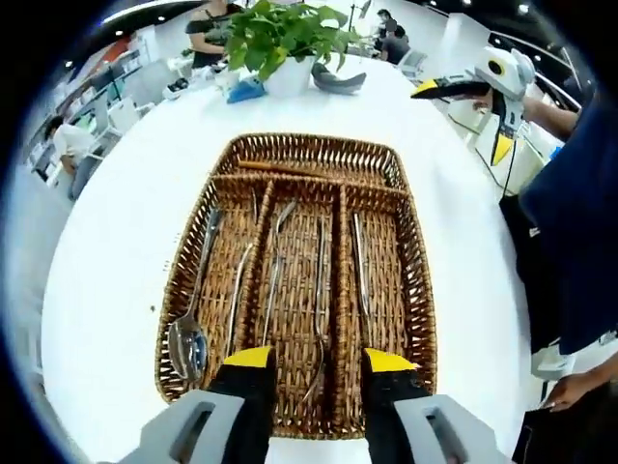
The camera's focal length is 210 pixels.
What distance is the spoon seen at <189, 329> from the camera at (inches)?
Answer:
6 in
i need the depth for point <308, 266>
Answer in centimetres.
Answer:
22 cm
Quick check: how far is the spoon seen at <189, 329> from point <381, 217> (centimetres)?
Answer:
26 cm
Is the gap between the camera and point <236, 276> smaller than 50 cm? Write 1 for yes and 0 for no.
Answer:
1
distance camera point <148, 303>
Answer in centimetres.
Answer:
19 cm
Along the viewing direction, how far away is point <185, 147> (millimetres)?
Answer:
327 mm
